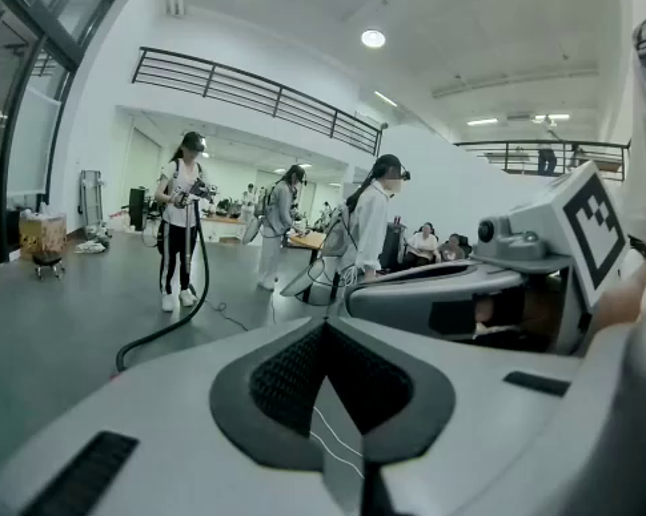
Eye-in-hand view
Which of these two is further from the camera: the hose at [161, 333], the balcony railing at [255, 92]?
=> balcony railing
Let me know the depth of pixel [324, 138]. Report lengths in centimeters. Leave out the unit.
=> 438.0
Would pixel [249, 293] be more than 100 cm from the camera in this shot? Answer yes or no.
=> yes
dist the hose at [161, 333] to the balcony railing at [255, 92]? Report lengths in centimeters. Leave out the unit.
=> 444.1
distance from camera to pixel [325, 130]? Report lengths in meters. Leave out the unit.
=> 4.455
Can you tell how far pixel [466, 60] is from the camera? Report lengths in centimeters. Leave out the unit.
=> 310.0
